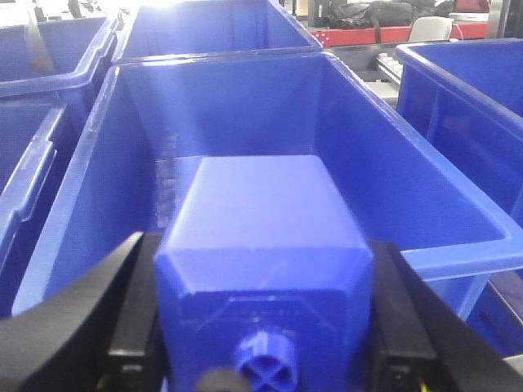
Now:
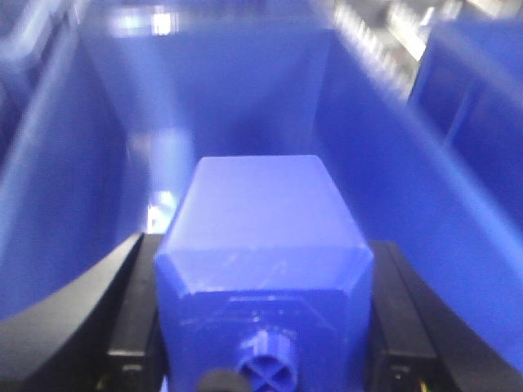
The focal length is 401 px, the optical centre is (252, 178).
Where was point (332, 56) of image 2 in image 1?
[325, 78]
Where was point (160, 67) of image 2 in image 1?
[184, 93]
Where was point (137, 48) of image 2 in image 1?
[166, 78]
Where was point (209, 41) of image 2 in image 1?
[224, 70]
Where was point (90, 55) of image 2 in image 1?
[128, 84]
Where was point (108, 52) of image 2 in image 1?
[143, 82]
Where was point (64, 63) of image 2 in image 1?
[111, 85]
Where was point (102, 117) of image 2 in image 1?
[137, 134]
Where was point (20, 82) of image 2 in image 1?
[77, 98]
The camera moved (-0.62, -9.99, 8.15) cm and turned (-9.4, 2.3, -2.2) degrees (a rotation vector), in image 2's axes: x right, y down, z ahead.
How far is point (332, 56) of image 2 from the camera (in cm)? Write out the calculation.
Match in image 1: (325, 78)
Lens distortion: small
Corrected for the turn = (325, 78) rotated by (9.4, -2.3, 2.2) degrees = (317, 8)
Parallax in y = 8 - 56 = -48 px
Pixels from centre = 8 - 178 = -170 px
Depth = (focal length * move down - pixels from centre * move ahead) / parallax = (401 * (-9.99) - (-170) * 8.15) / (-48) = (-4005.99 - (-1385.5)) / (-48) = -2620.49 / (-48) = 54.6 cm
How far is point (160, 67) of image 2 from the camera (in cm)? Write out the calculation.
Match in image 1: (184, 93)
Lens distortion: small
Corrected for the turn = (184, 93) rotated by (9.4, -2.3, 2.2) degrees = (168, 17)
Parallax in y = 17 - 67 = -50 px
Pixels from centre = 17 - 178 = -161 px
Depth = (focal length * move down - pixels from centre * move ahead) / parallax = (401 * (-9.99) - (-161) * 8.15) / (-50) = (-4005.99 - (-1312.15)) / (-50) = -2693.84 / (-50) = 53.9 cm
